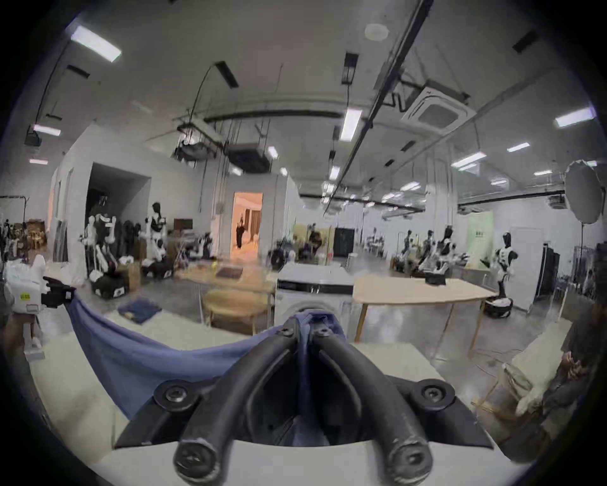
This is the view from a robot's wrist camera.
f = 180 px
[request] How far is the point at <172, 185> from where the picture was taken? Report lengths in m.
[reply] about 4.25 metres
[request] How far away does the point at <266, 280> sit from the point where this was shot? Report lengths in m.
[reply] about 1.58 metres
[request] What distance is the point at <223, 148> from the camera at? Report lengths in m.
[reply] about 4.88 metres
[request] What's the length of the vector from the point at <197, 253> to the point at <223, 148>? Report lengths in m.
[reply] about 3.58 metres
[request] Can you tell if the point at <217, 214> is more than 3 metres away from the camera?
[reply] yep
[request] For my depth test, please say which of the point at <228, 221> and the point at <289, 158> is the farther object.
[reply] the point at <289, 158>
